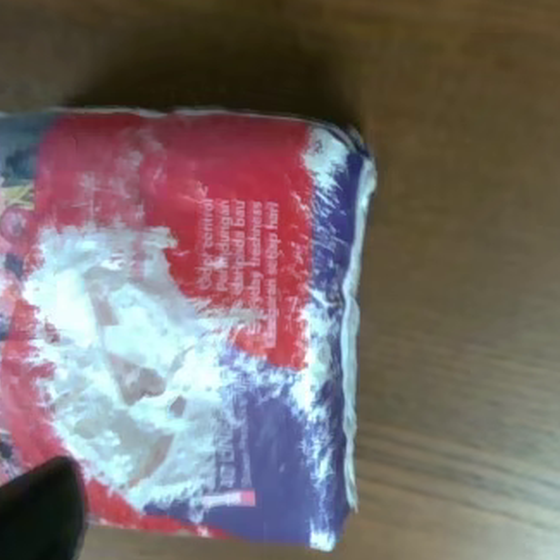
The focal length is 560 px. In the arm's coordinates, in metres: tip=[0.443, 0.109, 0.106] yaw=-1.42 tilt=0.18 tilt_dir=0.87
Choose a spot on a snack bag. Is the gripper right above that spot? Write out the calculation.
Snack bag: pixel (147, 235)
Where the gripper would land: (393, 291)
Offset right in the picture ≈ -0.062 m
Offset up in the picture ≈ 0.031 m
Picture right, in the arm's axes = (cos(yaw), sin(yaw)) = (cos(-1.42), sin(-1.42)) = (0.150, -0.989)
Picture up, in the arm's axes = (-sin(yaw), cos(yaw)) = (0.989, 0.150)
Move = offset right * picture right + offset up * picture up = -0.062 * (0.150, -0.989) + 0.031 * (0.989, 0.150) = (0.021, 0.066) m
Goal = tip + move = (0.443, 0.109) + (0.021, 0.066) = (0.464, 0.175) m
Length of the move = sqrt(0.021^2 + 0.066^2) = 0.069 m
Lined up (within 0.02 m)? 0.069 >= 0.02, so no
